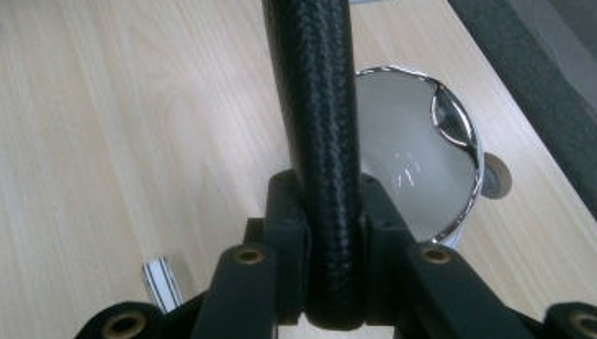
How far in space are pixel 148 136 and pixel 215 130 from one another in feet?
0.188

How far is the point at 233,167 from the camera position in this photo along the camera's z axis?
308mm

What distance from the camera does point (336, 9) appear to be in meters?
0.082

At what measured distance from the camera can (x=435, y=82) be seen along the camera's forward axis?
234 millimetres

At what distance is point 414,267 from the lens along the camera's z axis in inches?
2.61

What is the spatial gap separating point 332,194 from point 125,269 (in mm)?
240

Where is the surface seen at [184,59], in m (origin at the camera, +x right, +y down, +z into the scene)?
(-0.109, -0.104, 0.335)

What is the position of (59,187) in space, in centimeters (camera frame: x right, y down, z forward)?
(-19.1, 1.4, 27.7)

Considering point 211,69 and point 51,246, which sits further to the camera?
point 211,69

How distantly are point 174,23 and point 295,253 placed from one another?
1.101 ft

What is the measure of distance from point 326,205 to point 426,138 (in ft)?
0.637

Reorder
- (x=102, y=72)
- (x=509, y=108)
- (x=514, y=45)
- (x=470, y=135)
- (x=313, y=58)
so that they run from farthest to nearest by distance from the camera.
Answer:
(x=514, y=45)
(x=509, y=108)
(x=102, y=72)
(x=470, y=135)
(x=313, y=58)

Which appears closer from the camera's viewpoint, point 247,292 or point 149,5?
point 247,292

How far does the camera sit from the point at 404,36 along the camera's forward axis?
1.287 feet

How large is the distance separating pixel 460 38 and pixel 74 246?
0.435m

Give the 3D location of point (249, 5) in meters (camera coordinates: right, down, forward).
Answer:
(-0.051, -0.170, 0.369)

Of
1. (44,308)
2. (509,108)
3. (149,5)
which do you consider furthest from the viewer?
(509,108)

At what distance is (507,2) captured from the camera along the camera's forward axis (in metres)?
1.344

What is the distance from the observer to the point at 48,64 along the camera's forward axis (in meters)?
0.310

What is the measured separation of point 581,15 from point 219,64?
1.639 meters

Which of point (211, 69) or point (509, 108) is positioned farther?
point (509, 108)

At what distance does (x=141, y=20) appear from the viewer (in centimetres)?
34.1

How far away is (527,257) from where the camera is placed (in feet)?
1.082
